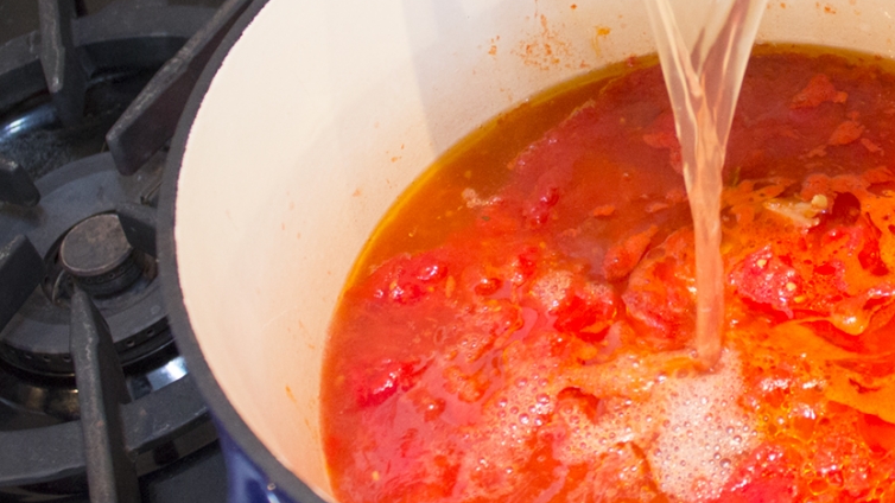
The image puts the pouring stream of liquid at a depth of 55.4 centimeters.
